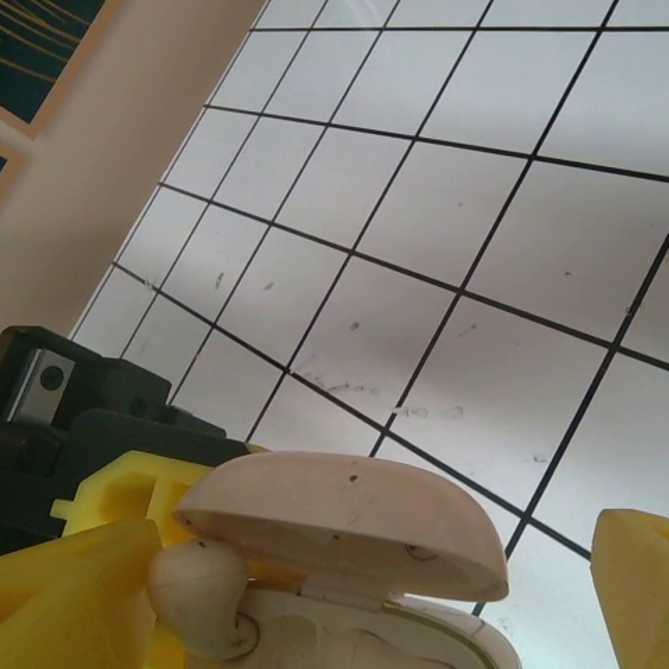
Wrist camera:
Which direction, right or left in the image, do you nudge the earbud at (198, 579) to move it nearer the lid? right
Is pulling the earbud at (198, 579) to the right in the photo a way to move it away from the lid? no
